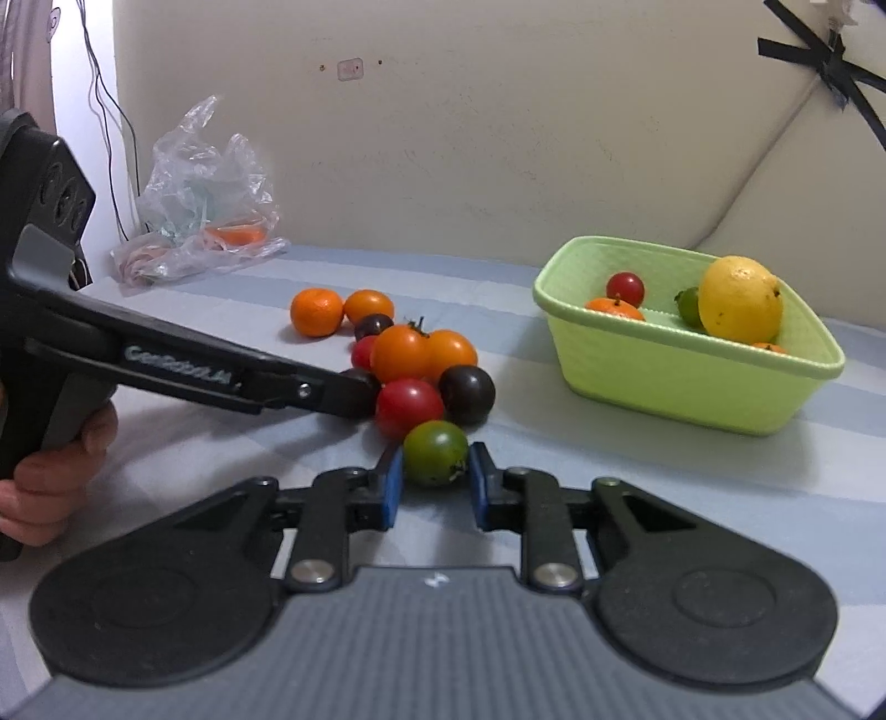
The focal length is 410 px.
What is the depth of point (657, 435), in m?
0.179
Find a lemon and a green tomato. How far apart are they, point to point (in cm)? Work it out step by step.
Lemon: at (741, 300), depth ≈ 19.9 cm
Green tomato: at (436, 461), depth ≈ 13.9 cm
Difference across the image ≈ 19.9 cm
Depth difference = 19.9 - 13.9 = 6.0 cm
Distance = sqrt(difference across the image^2 + depth difference^2) = sqrt(19.9^2 + 6.0^2) = 20.8 cm
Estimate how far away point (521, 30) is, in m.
0.291
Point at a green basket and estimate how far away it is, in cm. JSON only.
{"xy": [693, 382], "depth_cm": 16.3}
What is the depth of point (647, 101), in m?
0.282
